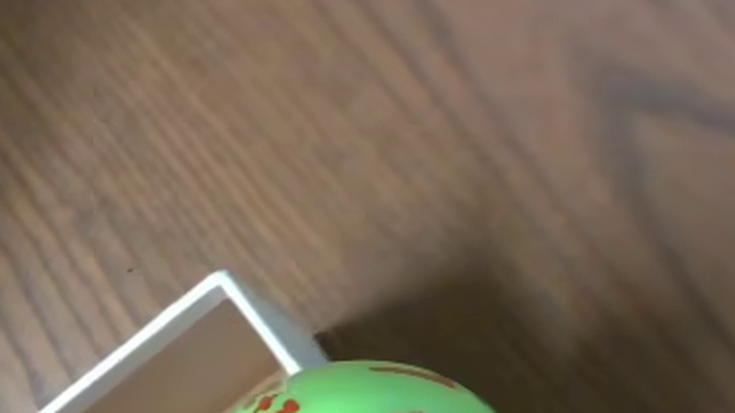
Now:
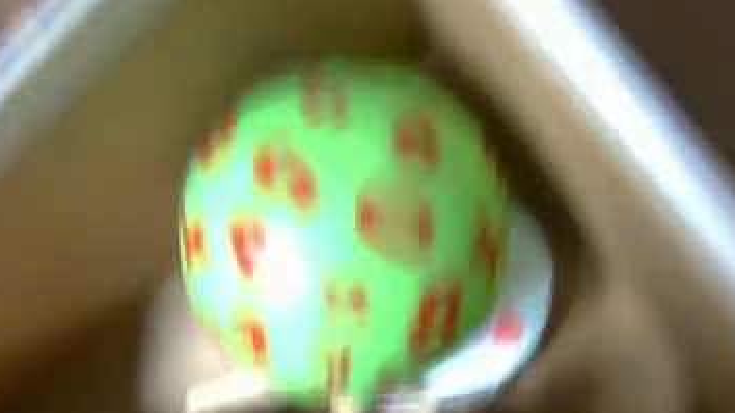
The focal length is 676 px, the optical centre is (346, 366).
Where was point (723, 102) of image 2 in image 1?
[472, 370]
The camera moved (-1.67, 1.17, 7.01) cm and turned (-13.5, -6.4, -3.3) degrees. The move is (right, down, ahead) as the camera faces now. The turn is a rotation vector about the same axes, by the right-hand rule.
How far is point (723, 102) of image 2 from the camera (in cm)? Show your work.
Same point in image 1: (472, 370)
Lens distortion: small
Without the rotation = (472, 370) rotated by (13.5, 6.4, 3.3) degrees = (561, 216)
Shift in x = 561 − 723 = -162 px
Pixels from centre = 561 − 346 = 215 px
Depth = (focal length × move right − pixels from centre × move ahead) ÷ shift = (676 × (-1.67) − 215 × 7.01) ÷ (-162) = (-1128.92 − 1507.15) ÷ (-162) = -2636.07 ÷ (-162) = 16.3 cm
